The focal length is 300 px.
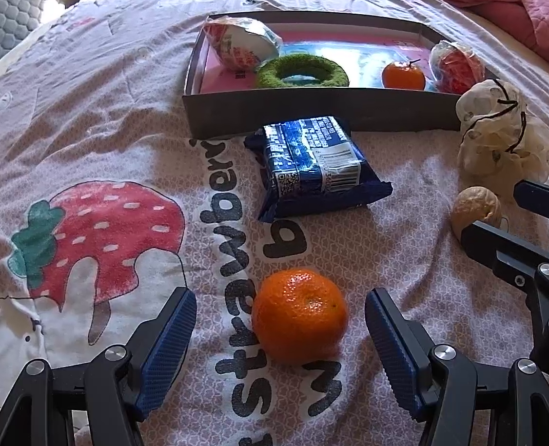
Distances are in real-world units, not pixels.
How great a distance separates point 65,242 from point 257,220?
0.11 metres

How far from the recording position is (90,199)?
0.520 ft

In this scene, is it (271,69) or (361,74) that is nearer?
(271,69)

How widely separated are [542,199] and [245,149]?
0.19 meters

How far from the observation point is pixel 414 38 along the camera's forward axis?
339mm

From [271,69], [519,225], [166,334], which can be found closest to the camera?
[166,334]

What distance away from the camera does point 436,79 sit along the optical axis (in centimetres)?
24.8

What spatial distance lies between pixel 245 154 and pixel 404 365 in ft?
0.48

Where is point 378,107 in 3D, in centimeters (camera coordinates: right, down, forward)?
(7.3, -8.0, 19.1)

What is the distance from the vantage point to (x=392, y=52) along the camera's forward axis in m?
0.30

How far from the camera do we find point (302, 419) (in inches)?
4.04

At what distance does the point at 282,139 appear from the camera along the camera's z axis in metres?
0.16

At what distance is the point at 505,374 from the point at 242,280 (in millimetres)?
116

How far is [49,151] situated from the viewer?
197 mm

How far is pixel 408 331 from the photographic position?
0.09m

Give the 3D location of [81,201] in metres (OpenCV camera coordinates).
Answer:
(-0.119, -0.013, 0.158)

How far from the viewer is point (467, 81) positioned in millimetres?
208

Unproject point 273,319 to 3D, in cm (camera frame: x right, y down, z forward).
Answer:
(-0.1, 3.6, 10.9)

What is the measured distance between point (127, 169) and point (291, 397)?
0.17 meters

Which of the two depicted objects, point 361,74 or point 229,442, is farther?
point 361,74

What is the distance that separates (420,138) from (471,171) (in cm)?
4.8

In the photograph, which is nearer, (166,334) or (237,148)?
(166,334)

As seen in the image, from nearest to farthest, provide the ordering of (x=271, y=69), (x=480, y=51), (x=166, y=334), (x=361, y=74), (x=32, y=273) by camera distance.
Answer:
(x=166, y=334) < (x=32, y=273) < (x=271, y=69) < (x=361, y=74) < (x=480, y=51)
